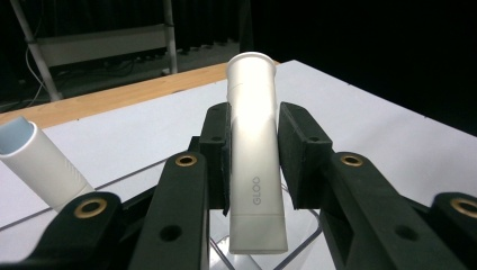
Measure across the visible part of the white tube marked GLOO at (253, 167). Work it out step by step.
True size ≈ 8.4 cm
Endpoints: (245, 53), (259, 252)
Size in pixels = √((259 − 245)² + (252 − 53)²) = 199 px
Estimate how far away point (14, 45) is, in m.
1.322
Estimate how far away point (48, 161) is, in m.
0.074
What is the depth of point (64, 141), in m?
0.264
